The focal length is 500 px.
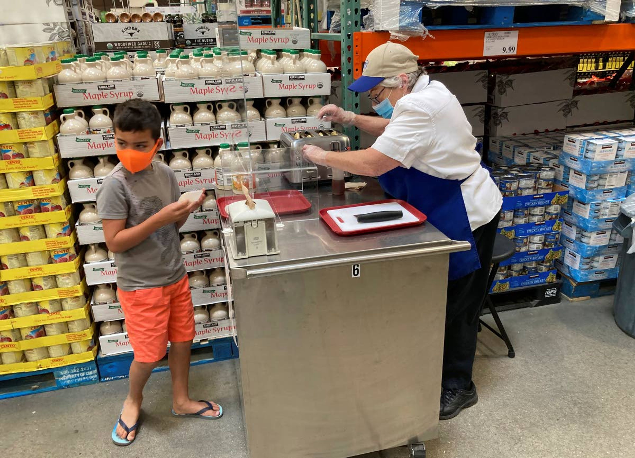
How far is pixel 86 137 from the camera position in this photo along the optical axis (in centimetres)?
240

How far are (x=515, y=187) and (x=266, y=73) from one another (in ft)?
5.45

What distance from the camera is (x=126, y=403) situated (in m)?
2.39

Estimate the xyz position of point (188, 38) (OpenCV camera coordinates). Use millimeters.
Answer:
(-939, -1384, 3660)

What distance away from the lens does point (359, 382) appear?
192cm

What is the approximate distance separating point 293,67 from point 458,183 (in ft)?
3.46

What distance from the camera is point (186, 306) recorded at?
232cm

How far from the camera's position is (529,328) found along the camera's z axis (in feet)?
10.2

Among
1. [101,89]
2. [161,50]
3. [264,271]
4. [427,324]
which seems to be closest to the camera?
[264,271]

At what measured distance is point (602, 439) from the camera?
7.38 feet

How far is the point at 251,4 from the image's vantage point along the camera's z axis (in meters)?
4.83

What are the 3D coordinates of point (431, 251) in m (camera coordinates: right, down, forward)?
(0.40, 0.08, 1.75)

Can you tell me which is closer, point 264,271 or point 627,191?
point 264,271

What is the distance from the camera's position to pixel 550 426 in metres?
2.33

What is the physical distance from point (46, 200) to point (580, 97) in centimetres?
356

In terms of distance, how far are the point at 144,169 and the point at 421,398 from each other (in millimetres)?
1459

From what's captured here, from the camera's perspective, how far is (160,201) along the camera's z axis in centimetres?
209

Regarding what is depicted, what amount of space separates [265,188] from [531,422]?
1654 mm

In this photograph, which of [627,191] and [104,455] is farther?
[627,191]

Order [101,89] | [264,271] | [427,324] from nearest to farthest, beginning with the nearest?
[264,271], [427,324], [101,89]

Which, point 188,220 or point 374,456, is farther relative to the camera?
point 188,220

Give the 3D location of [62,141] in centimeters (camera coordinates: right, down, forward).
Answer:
(-120, -41, 238)

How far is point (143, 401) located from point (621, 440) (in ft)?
7.46
